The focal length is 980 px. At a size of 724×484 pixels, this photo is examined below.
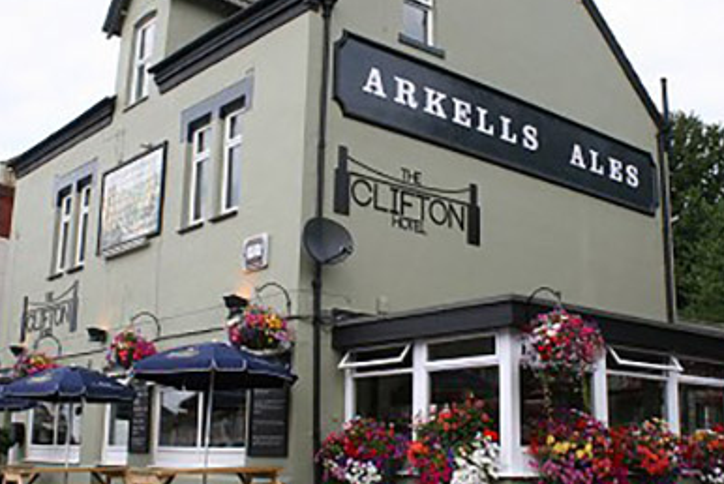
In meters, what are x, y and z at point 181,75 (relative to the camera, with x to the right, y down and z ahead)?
(-3.07, -2.81, 16.67)

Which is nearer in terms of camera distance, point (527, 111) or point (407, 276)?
point (407, 276)

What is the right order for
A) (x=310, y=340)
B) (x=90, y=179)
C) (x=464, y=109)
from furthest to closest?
(x=90, y=179) > (x=464, y=109) > (x=310, y=340)

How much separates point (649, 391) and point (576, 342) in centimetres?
258

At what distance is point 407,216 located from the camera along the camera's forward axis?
1449 centimetres

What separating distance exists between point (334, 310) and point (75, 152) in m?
9.52

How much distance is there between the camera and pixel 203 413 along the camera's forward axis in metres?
14.5

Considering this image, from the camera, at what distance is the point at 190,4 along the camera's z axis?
17.8m

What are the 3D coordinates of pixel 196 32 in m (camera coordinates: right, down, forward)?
(-3.01, -3.80, 17.83)

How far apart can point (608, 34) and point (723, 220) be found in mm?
20655

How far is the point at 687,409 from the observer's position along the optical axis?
1337 cm

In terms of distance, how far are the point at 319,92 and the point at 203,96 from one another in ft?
9.78

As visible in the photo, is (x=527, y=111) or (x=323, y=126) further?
(x=527, y=111)

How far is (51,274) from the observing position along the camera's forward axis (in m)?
20.4

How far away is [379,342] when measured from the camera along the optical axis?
12.5 meters

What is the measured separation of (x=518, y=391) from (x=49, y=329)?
11938 mm

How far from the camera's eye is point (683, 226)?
133ft

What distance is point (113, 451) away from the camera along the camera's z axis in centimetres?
1711

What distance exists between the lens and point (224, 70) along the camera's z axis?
612 inches

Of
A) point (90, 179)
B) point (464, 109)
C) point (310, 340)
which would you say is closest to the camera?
point (310, 340)

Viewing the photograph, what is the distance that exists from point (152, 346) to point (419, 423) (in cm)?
536

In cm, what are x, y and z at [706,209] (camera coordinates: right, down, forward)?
(1411, -135, 4009)
